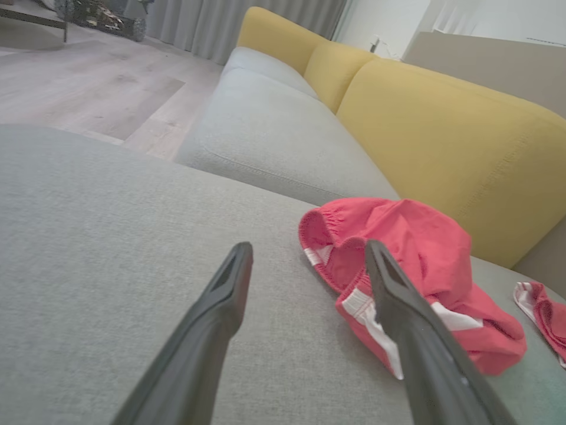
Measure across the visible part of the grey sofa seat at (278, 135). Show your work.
True span ≈ 50.0 cm
Edge pixels: (202, 113), (375, 165)
Span in the image = sqrt((375 - 202)^2 + (165 - 113)^2) = 181 px
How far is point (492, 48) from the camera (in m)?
1.089
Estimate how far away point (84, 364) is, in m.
0.158
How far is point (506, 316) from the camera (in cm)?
29.5
